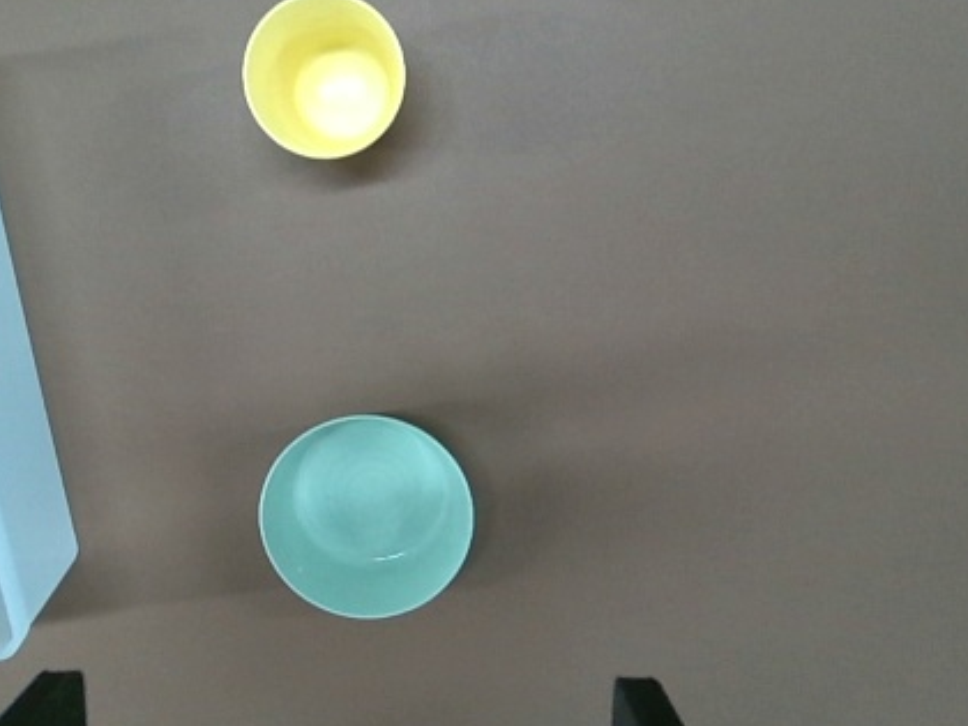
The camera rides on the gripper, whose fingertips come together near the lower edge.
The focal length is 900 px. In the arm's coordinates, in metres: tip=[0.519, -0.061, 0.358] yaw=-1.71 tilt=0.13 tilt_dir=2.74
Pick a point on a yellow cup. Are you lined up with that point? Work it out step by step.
Yellow cup: at (323, 56)
Where the gripper would land: (412, 330)
Offset right in the image ≈ -0.043 m
Offset up in the image ≈ 0.151 m
Image right, in the arm's axes = (cos(yaw), sin(yaw)) = (cos(-1.71), sin(-1.71)) = (-0.139, -0.990)
Image up, in the arm's axes = (-sin(yaw), cos(yaw)) = (0.990, -0.139)
Move = offset right * image right + offset up * image up = -0.043 * (-0.139, -0.990) + 0.151 * (0.990, -0.139) = (0.155, 0.022) m
Goal = tip + move = (0.519, -0.061) + (0.155, 0.022) = (0.674, -0.039) m
Length of the move = sqrt(0.155^2 + 0.022^2) = 0.157 m
Lined up (within 0.02 m)? 0.157 >= 0.02, so no
